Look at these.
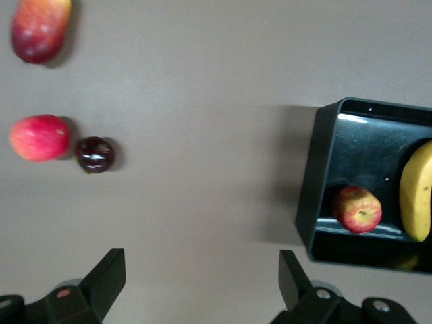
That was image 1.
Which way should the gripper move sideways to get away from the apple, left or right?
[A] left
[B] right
A
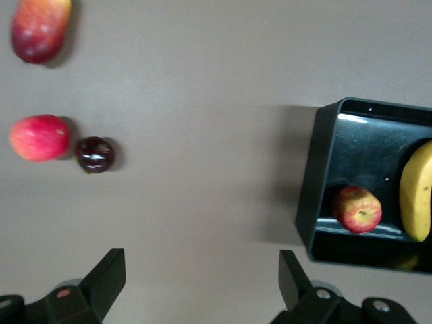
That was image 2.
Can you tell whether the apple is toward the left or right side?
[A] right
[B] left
A
